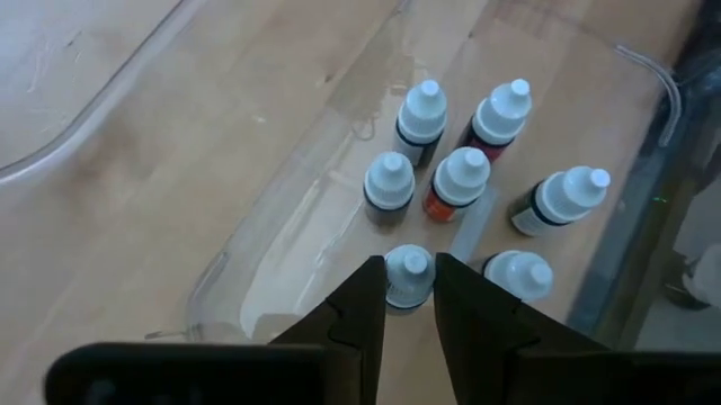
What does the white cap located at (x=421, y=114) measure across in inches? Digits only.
0.6

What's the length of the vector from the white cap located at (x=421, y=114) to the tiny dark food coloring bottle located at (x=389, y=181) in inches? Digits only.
1.0

